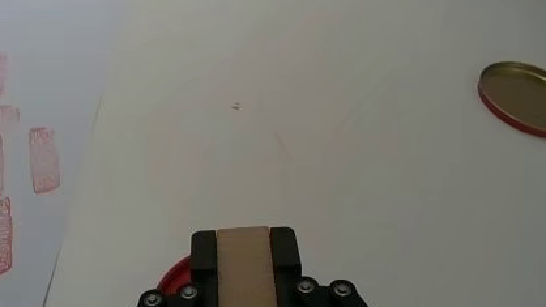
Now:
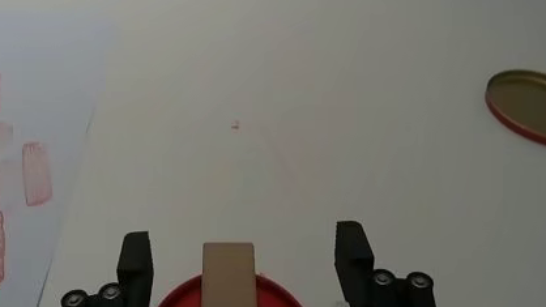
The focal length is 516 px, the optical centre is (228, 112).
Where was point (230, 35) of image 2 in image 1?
[232, 21]
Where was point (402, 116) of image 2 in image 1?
[402, 109]
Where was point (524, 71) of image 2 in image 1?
[516, 63]
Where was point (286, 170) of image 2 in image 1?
[289, 160]
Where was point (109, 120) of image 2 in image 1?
[112, 105]
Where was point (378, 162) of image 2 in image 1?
[379, 154]
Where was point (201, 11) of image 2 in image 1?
out of view
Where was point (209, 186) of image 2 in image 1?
[214, 174]
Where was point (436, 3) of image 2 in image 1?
out of view
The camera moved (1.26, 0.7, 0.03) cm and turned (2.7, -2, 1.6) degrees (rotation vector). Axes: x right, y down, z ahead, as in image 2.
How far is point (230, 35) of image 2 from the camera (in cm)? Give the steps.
In image 1: (232, 21)
Lens distortion: small
Without the rotation = (232, 21) rotated by (-2.7, 2, -1.6) degrees = (248, 45)
Disparity in x = 248 - 230 = 18 px
Pixels from centre = 248 - 228 = 20 px
Depth = (focal length · move right - pixels from centre · move ahead) / disparity = (516 · 1.26 - 20 · 0.03) / 18 = (650.16 - 0.6) / 18 = 649.56 / 18 = 36.1 cm
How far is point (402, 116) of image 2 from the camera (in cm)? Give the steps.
In image 1: (402, 109)
Lens distortion: small
Without the rotation = (402, 109) rotated by (-2.7, 2, -1.6) degrees = (423, 128)
Disparity in x = 423 - 402 = 21 px
Pixels from centre = 423 - 228 = 195 px
Depth = (focal length · move right - pixels from centre · move ahead) / disparity = (516 · 1.26 - 195 · 0.03) / 21 = (650.16 - 5.85) / 21 = 644.31 / 21 = 30.7 cm
